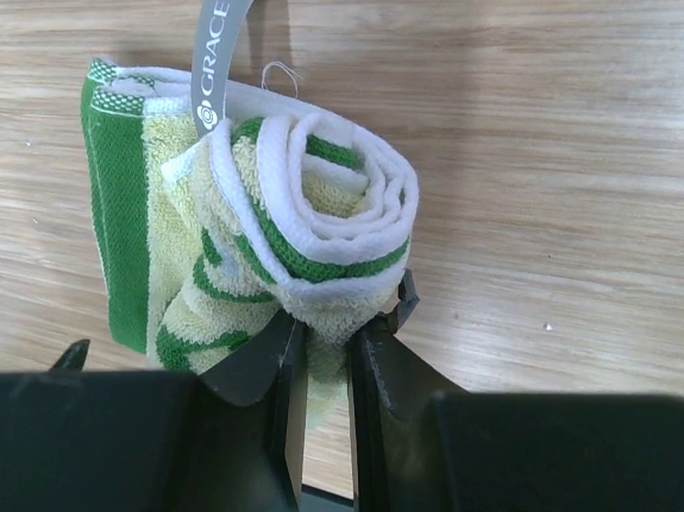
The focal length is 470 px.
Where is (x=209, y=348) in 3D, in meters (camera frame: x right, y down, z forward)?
(-0.040, 0.028, 0.142)

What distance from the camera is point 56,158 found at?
0.184 metres

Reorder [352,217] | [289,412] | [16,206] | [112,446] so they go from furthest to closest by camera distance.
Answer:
[16,206] > [352,217] > [289,412] > [112,446]

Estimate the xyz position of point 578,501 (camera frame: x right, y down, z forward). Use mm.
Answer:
(15, 16, 30)

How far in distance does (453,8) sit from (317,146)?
1.82 inches

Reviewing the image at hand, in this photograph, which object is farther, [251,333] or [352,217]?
[251,333]

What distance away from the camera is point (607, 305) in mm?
139

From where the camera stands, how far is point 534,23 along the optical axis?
0.106 metres

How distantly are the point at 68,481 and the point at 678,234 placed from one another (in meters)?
0.141

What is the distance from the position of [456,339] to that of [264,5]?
12.3 centimetres

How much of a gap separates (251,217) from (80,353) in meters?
0.107

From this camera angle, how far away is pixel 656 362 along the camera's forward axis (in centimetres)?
14.4

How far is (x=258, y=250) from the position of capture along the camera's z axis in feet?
0.342

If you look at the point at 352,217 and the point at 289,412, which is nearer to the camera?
the point at 289,412

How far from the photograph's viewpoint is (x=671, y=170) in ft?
0.371

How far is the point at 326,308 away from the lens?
0.352 ft

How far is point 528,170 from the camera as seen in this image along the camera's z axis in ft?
0.409

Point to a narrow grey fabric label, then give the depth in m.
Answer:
[223,36], 0.116 m
